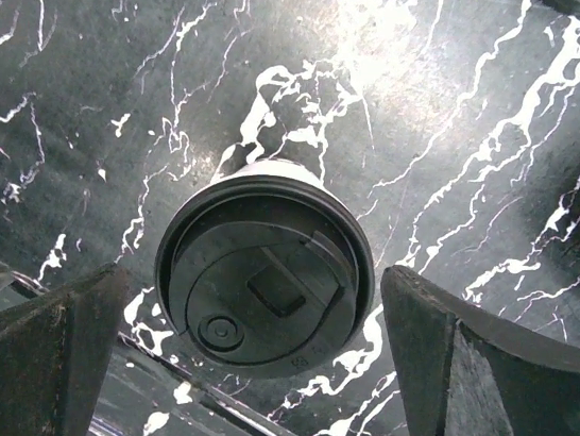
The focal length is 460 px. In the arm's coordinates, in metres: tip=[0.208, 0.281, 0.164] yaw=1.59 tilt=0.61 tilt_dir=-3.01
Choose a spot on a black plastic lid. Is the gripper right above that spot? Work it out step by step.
Black plastic lid: pixel (266, 268)
Spot straight below the gripper: (256, 255)
Gap right in the picture ≈ 0.004 m
Gap up in the picture ≈ -0.006 m
Picture right, in the arm's axes = (cos(yaw), sin(yaw)) = (cos(1.59), sin(1.59)) = (-0.019, 1.000)
Picture up, in the arm's axes = (-sin(yaw), cos(yaw)) = (-1.000, -0.019)
Move = gap right × picture right + gap up × picture up = 0.004 × (-0.019, 1.000) + (-0.006) × (-1.000, -0.019) = (0.006, 0.004) m
New position = tip + move = (0.208, 0.281) + (0.006, 0.004) = (0.214, 0.285) m
Length of the move = √(0.006² + 0.004²) = 0.007 m
Lined up (within 0.02 m)? 0.007 < 0.02, so yes
